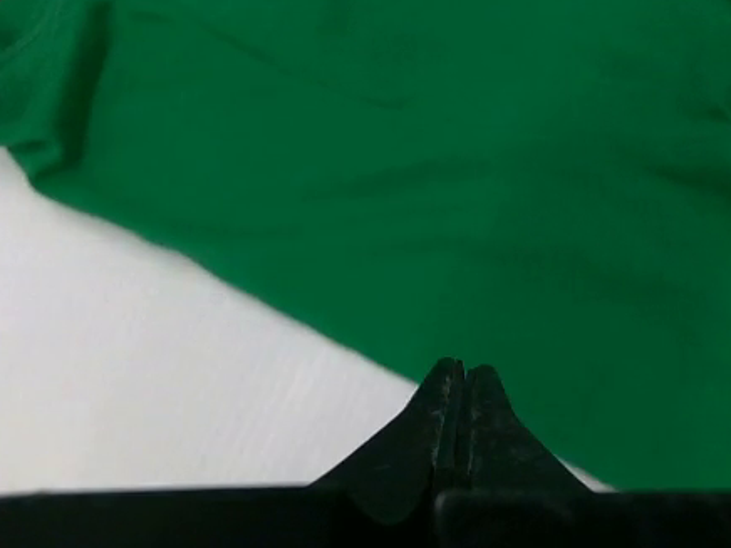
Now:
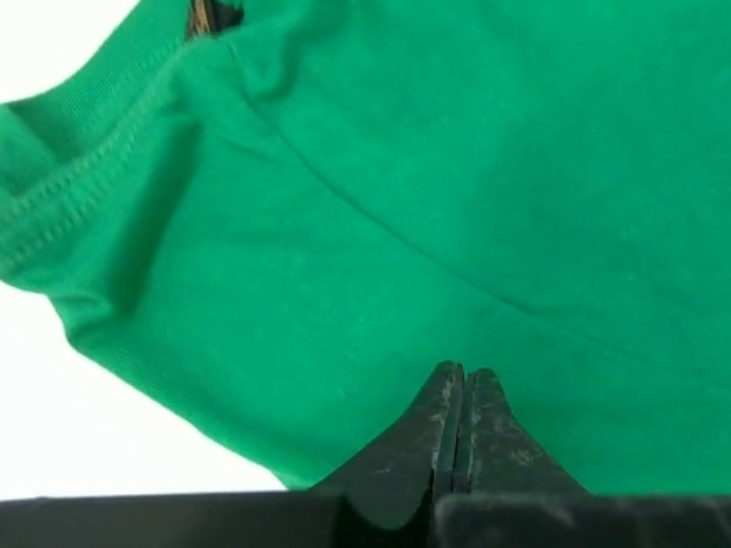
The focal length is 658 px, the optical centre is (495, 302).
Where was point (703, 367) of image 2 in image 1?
[516, 123]
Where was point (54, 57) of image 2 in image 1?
out of view
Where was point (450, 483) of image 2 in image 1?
on the gripper
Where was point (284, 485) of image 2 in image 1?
[213, 271]
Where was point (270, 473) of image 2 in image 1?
[202, 263]
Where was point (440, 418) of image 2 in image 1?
on the gripper
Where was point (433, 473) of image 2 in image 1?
on the gripper
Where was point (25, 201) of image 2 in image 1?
out of view
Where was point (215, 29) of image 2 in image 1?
out of view
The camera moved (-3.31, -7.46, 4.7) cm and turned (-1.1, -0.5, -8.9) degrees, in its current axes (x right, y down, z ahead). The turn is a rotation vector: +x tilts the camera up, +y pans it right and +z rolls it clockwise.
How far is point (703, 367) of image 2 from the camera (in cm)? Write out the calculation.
Same point in image 1: (516, 123)
Lens distortion: small
With the camera's turn undone = (516, 123) rotated by (1.1, 0.5, 8.9) degrees = (550, 115)
Parallax in y = 115 - 367 = -252 px
Pixels from centre = 115 - 302 = -187 px
Depth = (focal length * move down - pixels from centre * move ahead) / parallax = (658 * (-7.46) - (-187) * 4.7) / (-252) = (-4908.68 - (-878.9)) / (-252) = -4029.78 / (-252) = 16.0 cm
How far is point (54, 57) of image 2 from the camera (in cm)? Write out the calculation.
Same point in image 1: out of view, so can't triangulate
Estimated depth: about 17.6 cm
